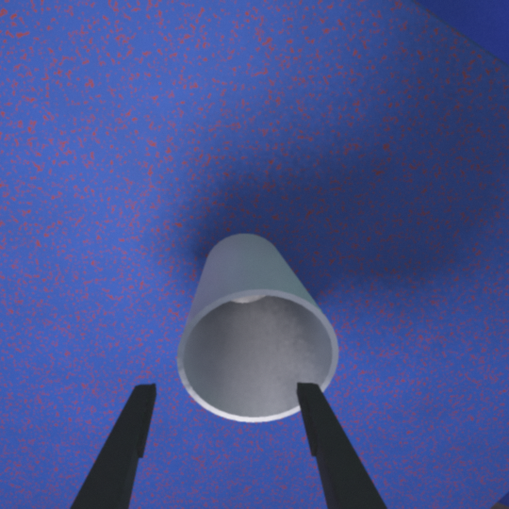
### Is point [389, 399] inside 5 in of the manipulator's finger tips? True or false?
False.

### Relative to where the hand is now, is the cup at [253, 335] left or right?
Right.

### Do I correct left or right to get aligned with point [486, 250]?
Right.

### Report the distance the cup at [253, 335] lies ahead of the fingertips along the gripper's heading. Roughly is fine.
About 3 in.

### Need depth of point [486, 250] from the camera. Roughly is fine.
About 12 in.

